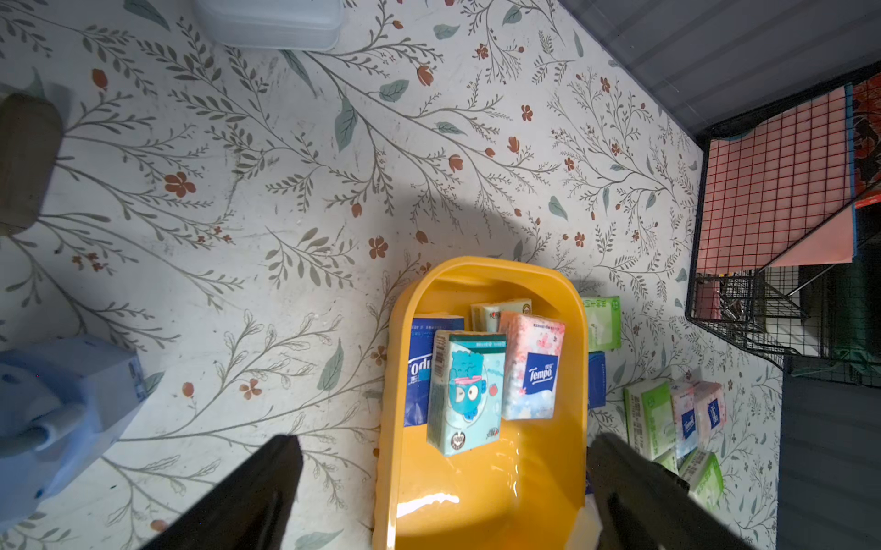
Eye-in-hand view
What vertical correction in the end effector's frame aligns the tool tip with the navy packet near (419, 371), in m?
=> Move 0.065 metres down.
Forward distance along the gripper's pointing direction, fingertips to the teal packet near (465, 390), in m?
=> 0.088 metres from the fingertips.
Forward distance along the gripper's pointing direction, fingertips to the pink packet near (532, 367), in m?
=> 0.114 metres from the fingertips.
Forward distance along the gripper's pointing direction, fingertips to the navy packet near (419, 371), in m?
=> 0.101 metres from the fingertips.
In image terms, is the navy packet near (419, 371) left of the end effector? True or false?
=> True.
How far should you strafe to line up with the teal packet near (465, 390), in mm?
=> Around 17 millimetres right.
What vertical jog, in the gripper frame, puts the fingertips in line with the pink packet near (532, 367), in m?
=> Move 0.073 metres down.
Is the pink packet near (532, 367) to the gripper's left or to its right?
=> I'm going with right.
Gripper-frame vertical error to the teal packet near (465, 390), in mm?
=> It's 68 millimetres down in the gripper's frame.
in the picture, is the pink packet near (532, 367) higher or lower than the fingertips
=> In the picture, the pink packet near (532, 367) appears higher than the fingertips.
